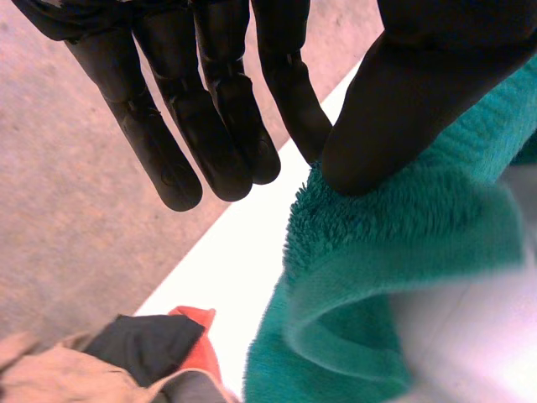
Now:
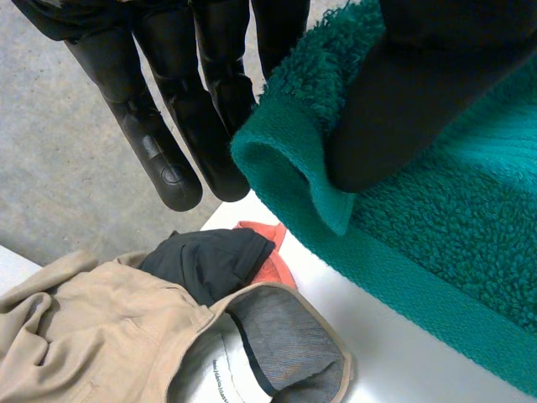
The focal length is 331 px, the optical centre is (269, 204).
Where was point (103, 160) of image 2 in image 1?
[54, 243]
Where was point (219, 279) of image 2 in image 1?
[156, 361]
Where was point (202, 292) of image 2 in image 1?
[141, 374]
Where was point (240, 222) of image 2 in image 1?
[178, 307]
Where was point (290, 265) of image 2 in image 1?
[215, 347]
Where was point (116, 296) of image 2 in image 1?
[63, 381]
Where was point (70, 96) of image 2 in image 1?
[28, 186]
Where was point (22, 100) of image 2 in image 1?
out of view
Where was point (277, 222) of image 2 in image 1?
[210, 307]
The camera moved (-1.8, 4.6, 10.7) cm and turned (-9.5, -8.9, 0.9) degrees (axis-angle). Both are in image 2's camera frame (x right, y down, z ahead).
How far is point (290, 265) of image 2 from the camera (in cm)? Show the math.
Match in image 1: (215, 347)
Lens distortion: small
Corrected for the turn = (215, 347) rotated by (9.5, 8.9, -0.9) degrees = (270, 285)
Disparity in x = 270 − 290 = -20 px
Pixels from centre = 270 − 269 = 1 px
Depth = (focal length × move right − pixels from centre × move ahead) / disparity = (331 × (-1.8) − 1 × 10.7) / (-20) = (-595.8 − 10.7) / (-20) = -606.5 / (-20) = 30.3 cm
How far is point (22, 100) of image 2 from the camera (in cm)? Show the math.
Match in image 1: out of view, so can't triangulate
Depth by eye ≈ 48.9 cm
